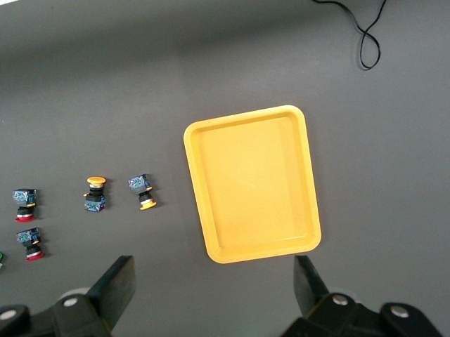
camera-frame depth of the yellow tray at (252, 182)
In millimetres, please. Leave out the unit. 631
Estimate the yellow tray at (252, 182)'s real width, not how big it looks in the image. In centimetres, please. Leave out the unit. 27
